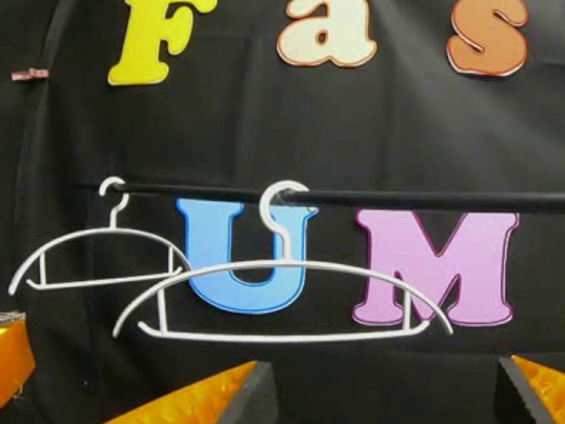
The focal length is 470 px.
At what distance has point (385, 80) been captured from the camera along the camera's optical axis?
3.174 ft

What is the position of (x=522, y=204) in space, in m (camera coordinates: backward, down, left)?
(-0.315, -0.003, -0.183)

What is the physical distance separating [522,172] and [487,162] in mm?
86

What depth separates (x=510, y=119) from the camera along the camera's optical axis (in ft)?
2.973

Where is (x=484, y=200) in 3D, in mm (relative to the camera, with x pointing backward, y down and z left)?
(-335, -8, -159)

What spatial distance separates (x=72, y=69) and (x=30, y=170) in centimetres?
32.1

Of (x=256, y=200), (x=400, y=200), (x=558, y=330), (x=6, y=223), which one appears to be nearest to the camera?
(x=400, y=200)

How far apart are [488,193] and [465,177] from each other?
0.633 meters

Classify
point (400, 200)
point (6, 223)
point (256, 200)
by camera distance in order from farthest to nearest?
point (6, 223), point (256, 200), point (400, 200)

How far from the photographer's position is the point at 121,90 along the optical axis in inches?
42.82

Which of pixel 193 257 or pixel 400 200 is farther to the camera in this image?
pixel 193 257

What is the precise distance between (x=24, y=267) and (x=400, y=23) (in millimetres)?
969

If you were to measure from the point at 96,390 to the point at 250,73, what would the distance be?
1.040 m

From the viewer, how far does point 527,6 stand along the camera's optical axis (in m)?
0.901

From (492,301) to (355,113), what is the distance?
0.561 meters

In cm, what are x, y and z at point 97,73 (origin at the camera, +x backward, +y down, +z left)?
(-109.6, -39.1, 50.9)

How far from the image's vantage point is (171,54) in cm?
106.4

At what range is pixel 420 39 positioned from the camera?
0.957 m

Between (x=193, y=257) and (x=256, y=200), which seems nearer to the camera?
(x=256, y=200)

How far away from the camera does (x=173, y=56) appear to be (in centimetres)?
106.5

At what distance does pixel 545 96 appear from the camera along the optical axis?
0.884m

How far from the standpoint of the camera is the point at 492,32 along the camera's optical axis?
3.012 ft

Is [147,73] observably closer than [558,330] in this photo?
No
